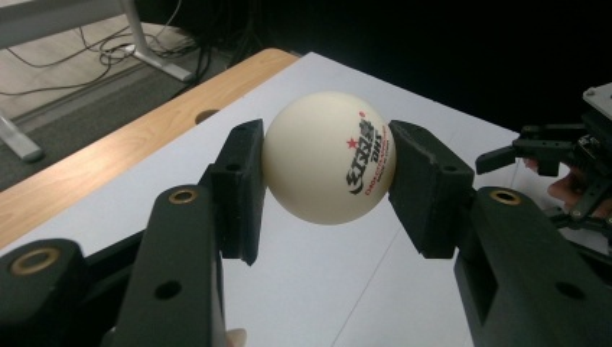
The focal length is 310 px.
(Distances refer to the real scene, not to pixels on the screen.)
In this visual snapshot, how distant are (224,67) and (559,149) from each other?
1856 millimetres

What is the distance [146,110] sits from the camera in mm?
1554

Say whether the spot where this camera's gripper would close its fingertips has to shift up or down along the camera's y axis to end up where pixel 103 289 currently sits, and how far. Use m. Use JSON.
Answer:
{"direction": "down", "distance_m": 0.029}

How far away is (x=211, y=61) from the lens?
75.89 inches

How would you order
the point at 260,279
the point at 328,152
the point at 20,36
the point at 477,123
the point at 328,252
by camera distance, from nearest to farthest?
the point at 328,152, the point at 260,279, the point at 328,252, the point at 477,123, the point at 20,36

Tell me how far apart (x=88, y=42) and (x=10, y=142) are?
3.338 feet

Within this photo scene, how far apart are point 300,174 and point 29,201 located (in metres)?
0.42

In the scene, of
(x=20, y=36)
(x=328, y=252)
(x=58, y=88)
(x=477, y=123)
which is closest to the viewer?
(x=328, y=252)

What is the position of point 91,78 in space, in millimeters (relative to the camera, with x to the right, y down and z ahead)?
(-1186, -525, 1719)

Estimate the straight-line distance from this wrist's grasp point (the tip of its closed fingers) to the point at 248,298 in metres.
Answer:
0.22

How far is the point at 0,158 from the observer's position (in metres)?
1.27

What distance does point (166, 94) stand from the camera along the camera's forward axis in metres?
1.66

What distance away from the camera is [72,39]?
200.3 centimetres

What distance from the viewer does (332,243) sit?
32.7 cm

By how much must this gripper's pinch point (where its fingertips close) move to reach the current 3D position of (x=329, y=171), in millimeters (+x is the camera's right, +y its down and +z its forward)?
(2, 4, -15)

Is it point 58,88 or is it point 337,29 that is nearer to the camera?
point 337,29

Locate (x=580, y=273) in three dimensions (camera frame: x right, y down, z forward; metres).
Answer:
(0.049, 0.018, 0.055)

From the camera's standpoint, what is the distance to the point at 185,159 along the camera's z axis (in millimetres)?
393

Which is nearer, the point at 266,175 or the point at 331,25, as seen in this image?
the point at 266,175

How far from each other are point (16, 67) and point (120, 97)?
27.13 inches

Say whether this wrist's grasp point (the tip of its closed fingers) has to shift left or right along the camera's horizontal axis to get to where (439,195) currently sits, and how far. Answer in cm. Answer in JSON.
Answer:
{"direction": "right", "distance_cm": 3.0}

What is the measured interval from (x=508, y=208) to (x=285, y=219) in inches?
11.11

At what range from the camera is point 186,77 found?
173.9 cm

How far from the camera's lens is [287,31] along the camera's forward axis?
61.33 inches

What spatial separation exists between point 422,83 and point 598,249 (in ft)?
2.98

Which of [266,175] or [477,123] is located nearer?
[266,175]

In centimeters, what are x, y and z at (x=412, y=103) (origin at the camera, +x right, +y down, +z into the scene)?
(17.7, -11.7, 52.0)
